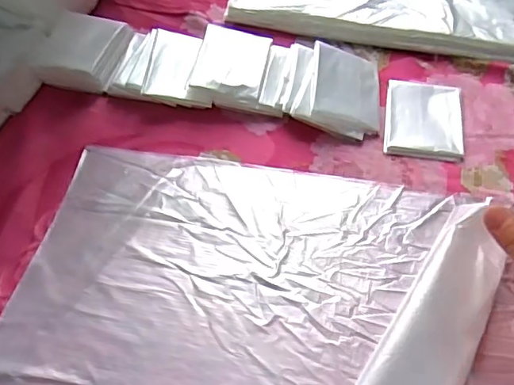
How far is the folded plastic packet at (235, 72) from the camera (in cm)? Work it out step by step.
Edge pixels: (240, 30), (221, 105)
Real size: about 7.2 cm
Apparent size = sqrt((240 - 221)^2 + (105 - 30)^2) = 77 px
Focal length: about 510 px
Depth = focal length * real size / apparent size = 510 * 7.2 / 77 = 47.7 cm
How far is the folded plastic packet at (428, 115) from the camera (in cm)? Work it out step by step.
Edge pixels: (423, 83), (423, 158)
Real size: about 6.6 cm
Apparent size = 158 - 83 = 75 px
Depth = focal length * real size / apparent size = 510 * 6.6 / 75 = 44.9 cm
